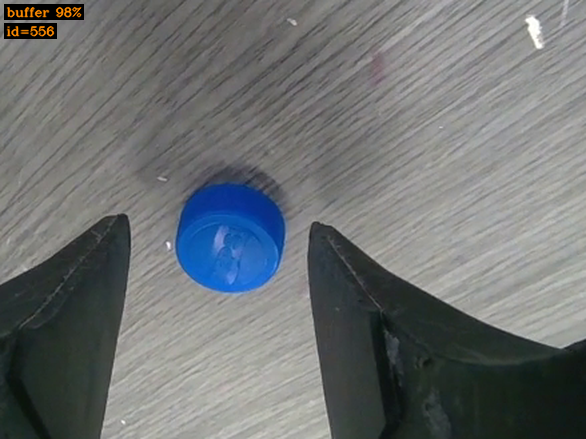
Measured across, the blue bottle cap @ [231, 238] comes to 1.1 in.
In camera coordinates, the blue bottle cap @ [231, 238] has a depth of 6.0 in.
